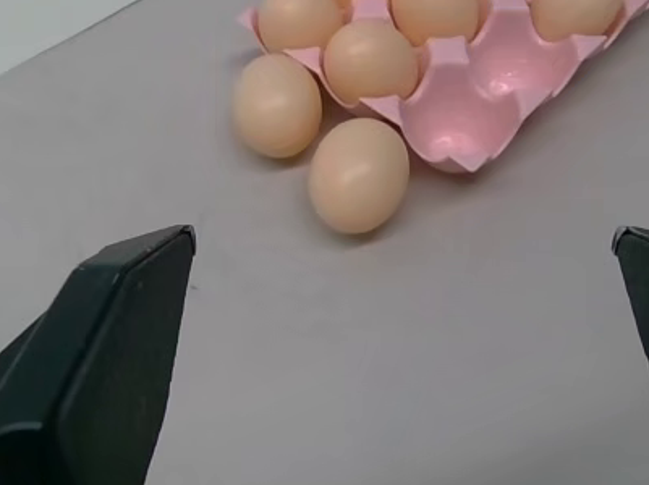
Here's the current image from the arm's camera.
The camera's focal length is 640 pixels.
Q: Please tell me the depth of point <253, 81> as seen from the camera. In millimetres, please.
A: 251
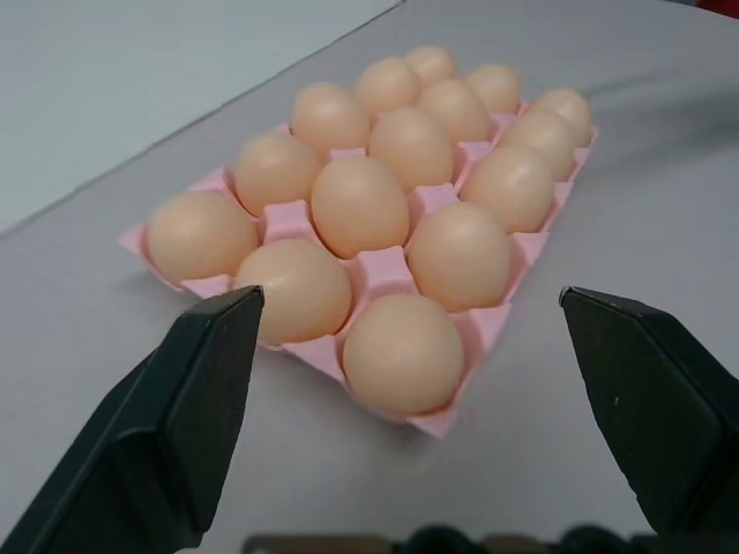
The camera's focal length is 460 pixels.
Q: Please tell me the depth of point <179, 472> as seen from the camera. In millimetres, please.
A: 62
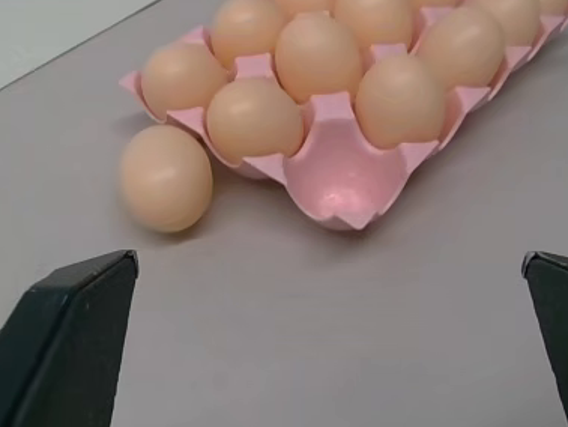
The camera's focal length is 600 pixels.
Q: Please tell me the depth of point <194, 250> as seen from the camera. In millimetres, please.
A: 237
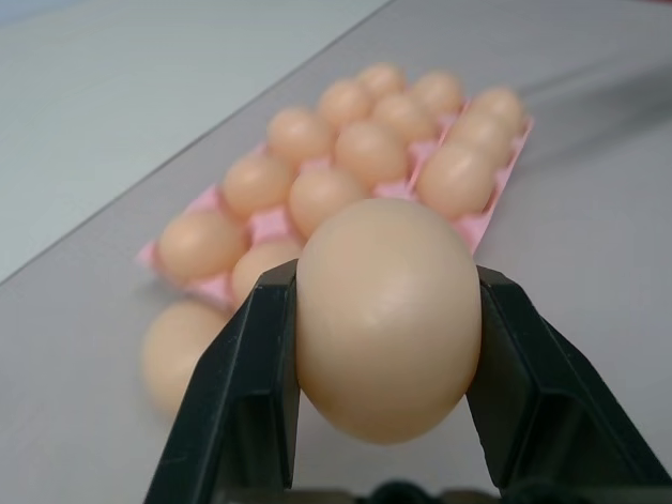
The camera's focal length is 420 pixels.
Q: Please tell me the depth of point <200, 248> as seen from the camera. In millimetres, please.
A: 175
